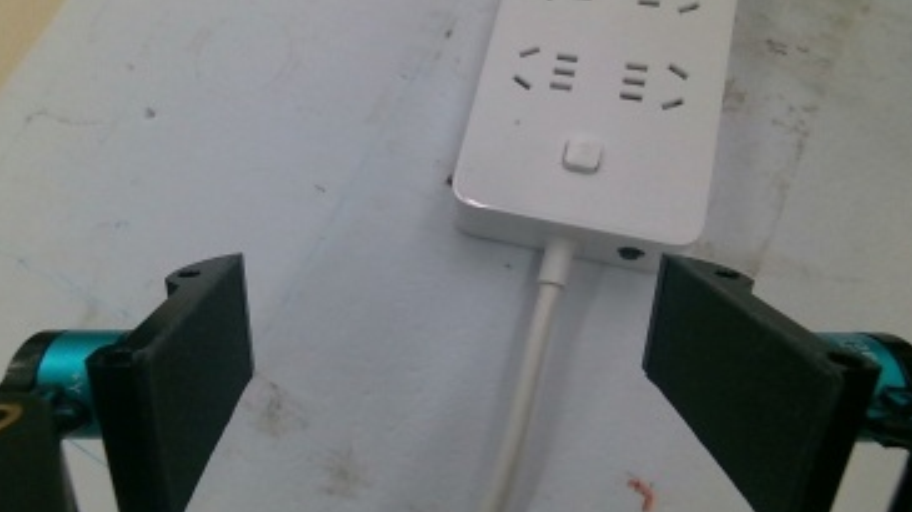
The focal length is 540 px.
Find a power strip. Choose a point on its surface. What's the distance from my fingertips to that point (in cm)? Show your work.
Where the fingertips would meet: at (446, 315), depth ≈ 11.4 cm
Power strip: at (588, 146), depth ≈ 18.9 cm
Forward = object depth − fingertip depth = 18.9 − 11.4 = 7.5 cm
Right of the fingertips ≈ 5.6 cm
Down from the fingertips ≈ -5.4 cm
Total distance = √(forward² + right² + down²) = √(7.5² + 5.6² + (-5.4)²) = 10.8 cm
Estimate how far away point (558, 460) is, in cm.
19.3
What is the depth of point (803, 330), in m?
0.076
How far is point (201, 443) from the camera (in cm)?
8.5
